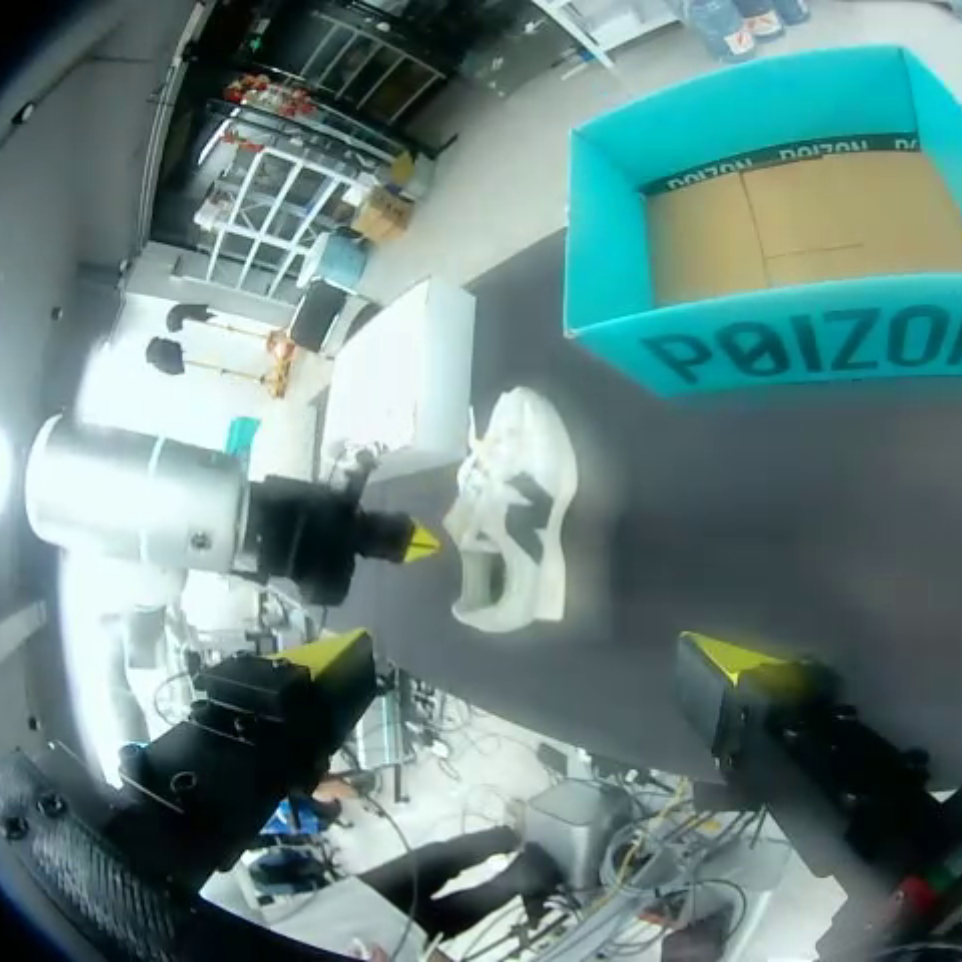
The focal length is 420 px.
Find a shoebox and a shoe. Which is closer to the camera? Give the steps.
Shoebox: pixel (798, 219), depth ≈ 31.3 cm
Shoe: pixel (518, 475), depth ≈ 46.4 cm
Compare the depths: 31.3 < 46.4
Closer: shoebox
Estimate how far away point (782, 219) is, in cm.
32.6
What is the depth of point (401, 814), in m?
1.998
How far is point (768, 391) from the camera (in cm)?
34.6
